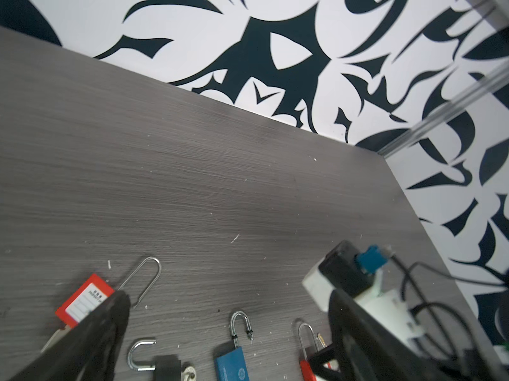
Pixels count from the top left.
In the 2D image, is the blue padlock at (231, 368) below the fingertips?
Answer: Yes.
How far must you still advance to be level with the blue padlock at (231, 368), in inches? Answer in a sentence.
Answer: The axial distance from the jaws to the blue padlock at (231, 368) is 2.9 in.
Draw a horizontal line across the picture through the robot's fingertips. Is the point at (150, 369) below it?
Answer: Yes.
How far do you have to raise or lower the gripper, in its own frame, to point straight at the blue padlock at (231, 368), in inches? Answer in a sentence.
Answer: The up/down offset of the blue padlock at (231, 368) from the tool axis, in gripper coordinates, is 8.5 in down.
